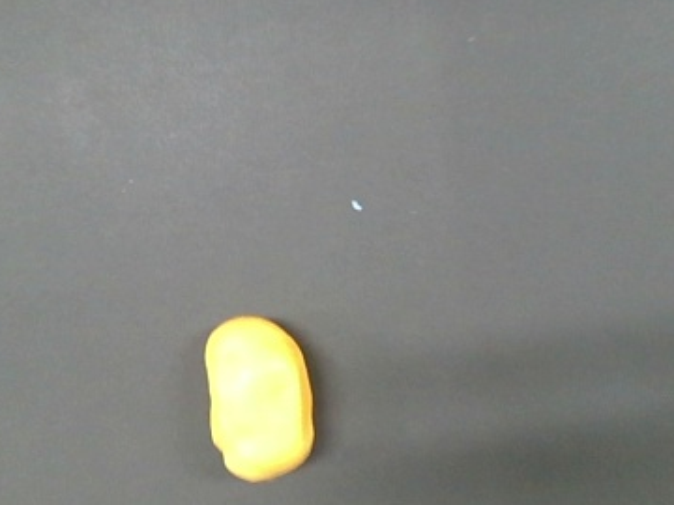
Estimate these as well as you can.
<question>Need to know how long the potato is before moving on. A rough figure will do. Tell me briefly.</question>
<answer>I'd say 94mm.</answer>
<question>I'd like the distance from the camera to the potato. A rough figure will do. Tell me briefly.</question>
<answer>404mm or so.</answer>
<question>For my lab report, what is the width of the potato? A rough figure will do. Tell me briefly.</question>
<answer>59mm wide.</answer>
